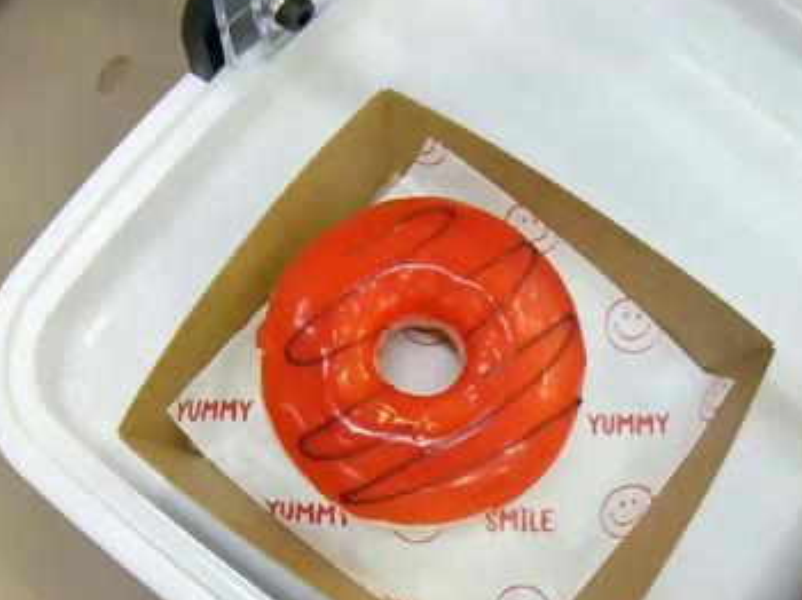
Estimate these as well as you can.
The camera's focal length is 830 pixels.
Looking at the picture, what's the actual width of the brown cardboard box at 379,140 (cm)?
I'd estimate 14.7 cm.
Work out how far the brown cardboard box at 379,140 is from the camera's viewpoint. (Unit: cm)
Its depth is about 24.0 cm.
